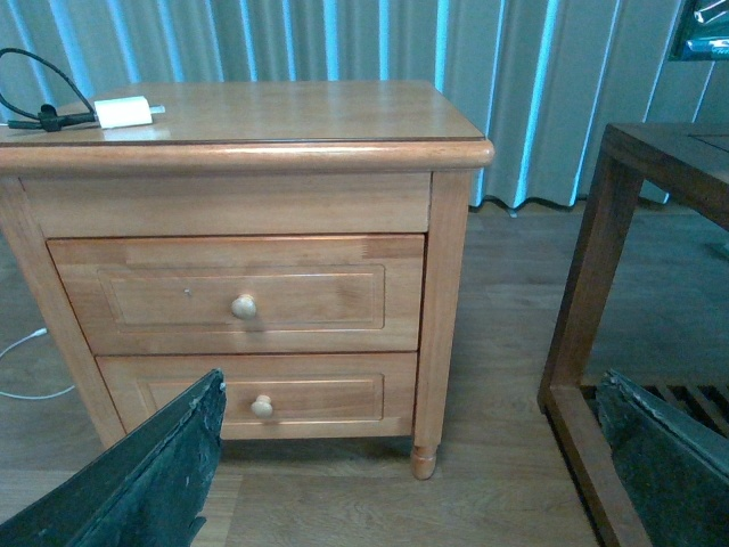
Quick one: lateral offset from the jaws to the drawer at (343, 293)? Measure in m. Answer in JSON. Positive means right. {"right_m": -0.032}
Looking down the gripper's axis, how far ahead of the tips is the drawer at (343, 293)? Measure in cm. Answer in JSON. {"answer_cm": 33.1}
